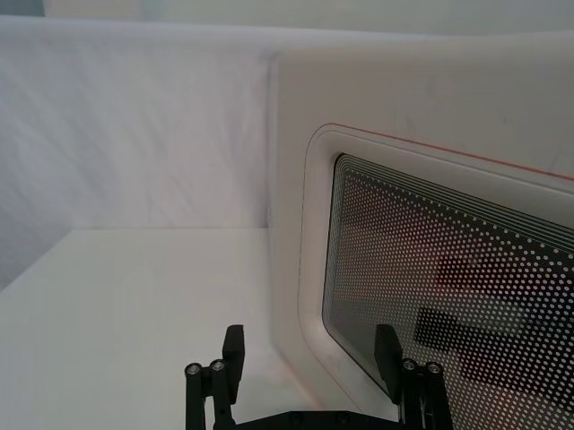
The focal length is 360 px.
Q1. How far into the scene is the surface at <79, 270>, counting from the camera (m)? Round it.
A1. 0.43 meters, roughly.

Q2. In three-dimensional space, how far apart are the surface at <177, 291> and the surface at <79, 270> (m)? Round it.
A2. About 0.13 meters.

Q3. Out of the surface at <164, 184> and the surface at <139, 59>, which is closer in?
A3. The closer one is the surface at <139, 59>.

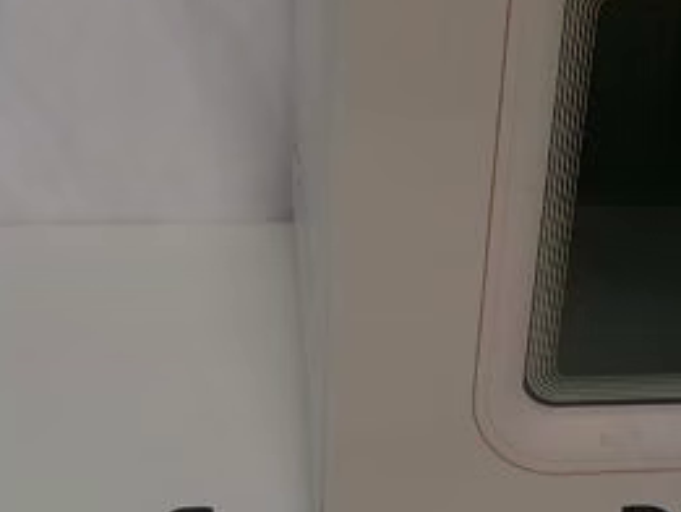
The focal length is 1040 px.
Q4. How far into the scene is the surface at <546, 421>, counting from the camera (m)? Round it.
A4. 0.29 meters, roughly.

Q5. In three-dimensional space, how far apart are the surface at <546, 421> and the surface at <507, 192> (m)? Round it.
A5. About 0.07 meters.

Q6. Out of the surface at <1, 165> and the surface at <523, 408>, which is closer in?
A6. The closer one is the surface at <523, 408>.

